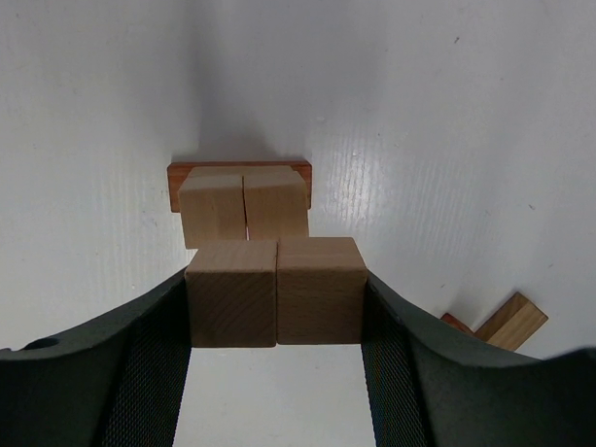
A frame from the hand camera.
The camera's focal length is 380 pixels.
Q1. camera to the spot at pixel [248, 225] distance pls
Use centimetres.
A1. 18.4 cm

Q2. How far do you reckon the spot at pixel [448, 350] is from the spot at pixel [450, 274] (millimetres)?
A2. 244 mm

